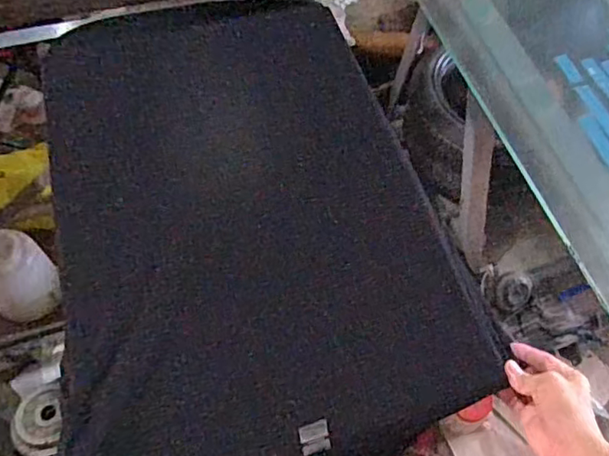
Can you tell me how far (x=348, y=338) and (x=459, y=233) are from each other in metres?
0.906

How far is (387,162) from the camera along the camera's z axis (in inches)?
28.76

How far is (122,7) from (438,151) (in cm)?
82.8

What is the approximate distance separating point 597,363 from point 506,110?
96.8 cm

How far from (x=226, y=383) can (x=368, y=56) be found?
1276 millimetres

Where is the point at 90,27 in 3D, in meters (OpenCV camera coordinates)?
(-0.300, -0.291, 0.888)

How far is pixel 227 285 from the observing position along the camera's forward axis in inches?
27.56

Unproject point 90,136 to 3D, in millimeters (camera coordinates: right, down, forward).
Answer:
(-252, -112, 750)

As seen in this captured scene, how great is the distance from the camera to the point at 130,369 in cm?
63.6

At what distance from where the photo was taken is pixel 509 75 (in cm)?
79.0

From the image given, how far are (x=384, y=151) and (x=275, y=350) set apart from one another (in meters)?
0.280

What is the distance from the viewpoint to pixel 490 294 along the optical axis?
1431 mm

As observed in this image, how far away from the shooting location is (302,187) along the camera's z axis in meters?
0.744

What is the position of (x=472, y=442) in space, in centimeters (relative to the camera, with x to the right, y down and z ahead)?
(41.6, 52.5, 137.7)

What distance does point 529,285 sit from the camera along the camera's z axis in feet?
4.686

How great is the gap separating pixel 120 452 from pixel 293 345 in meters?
0.200

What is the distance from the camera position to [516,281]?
143.0 centimetres

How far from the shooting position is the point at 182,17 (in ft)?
2.936
